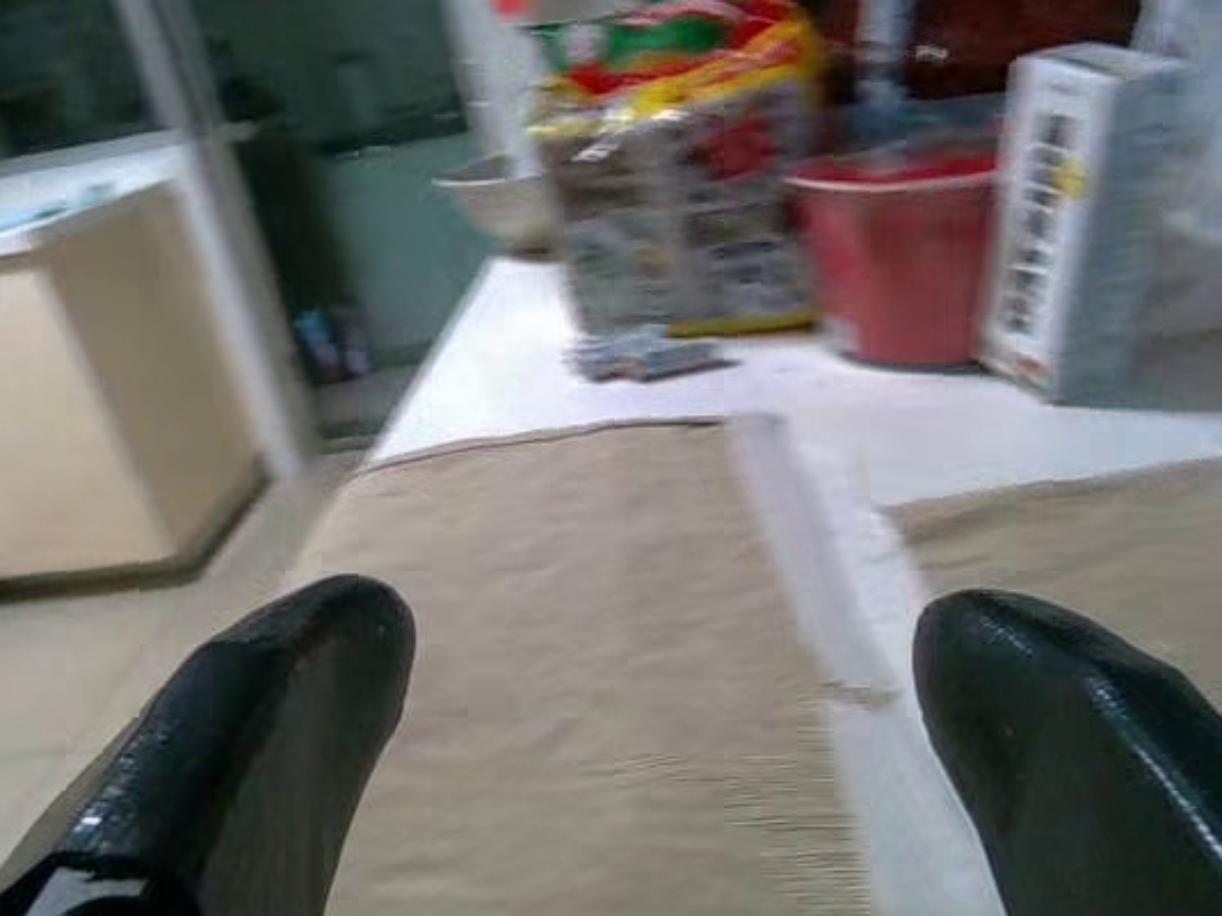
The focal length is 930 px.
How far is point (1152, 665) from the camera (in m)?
0.074
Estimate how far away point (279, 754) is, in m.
0.071
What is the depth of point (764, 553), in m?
0.305
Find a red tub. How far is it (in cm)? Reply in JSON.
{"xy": [894, 220], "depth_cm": 37.9}
